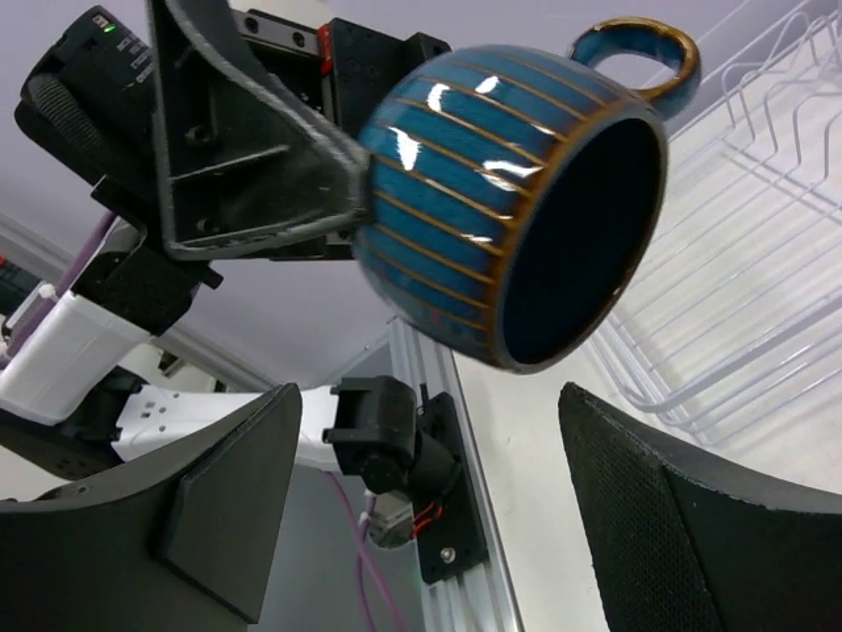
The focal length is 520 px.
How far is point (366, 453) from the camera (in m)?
0.434
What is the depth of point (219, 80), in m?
0.165
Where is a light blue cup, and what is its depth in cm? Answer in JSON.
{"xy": [519, 171], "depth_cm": 10.4}
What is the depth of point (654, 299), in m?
0.487
